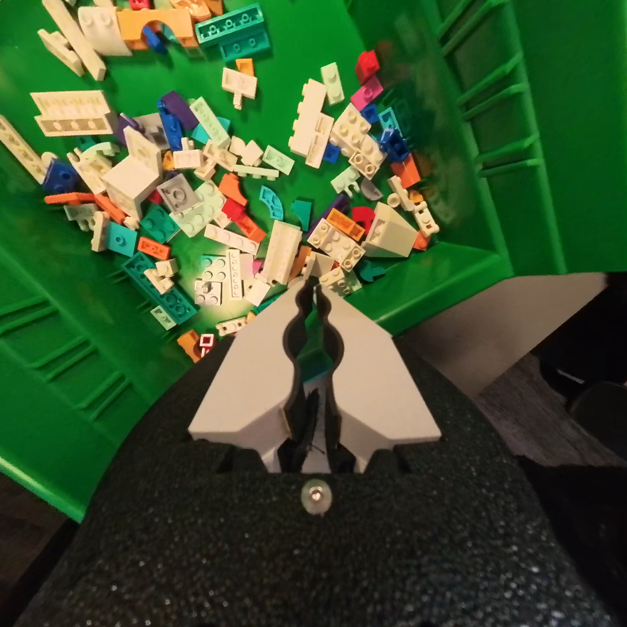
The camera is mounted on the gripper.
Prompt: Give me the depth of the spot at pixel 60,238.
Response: Maybe 13.8 cm.

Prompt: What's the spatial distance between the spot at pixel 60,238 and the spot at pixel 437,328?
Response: I'd say 23.7 cm.

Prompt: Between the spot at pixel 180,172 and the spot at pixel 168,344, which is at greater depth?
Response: The spot at pixel 168,344 is more distant.

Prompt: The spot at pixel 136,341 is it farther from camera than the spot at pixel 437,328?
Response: no

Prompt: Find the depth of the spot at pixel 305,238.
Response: Maybe 16.4 cm.

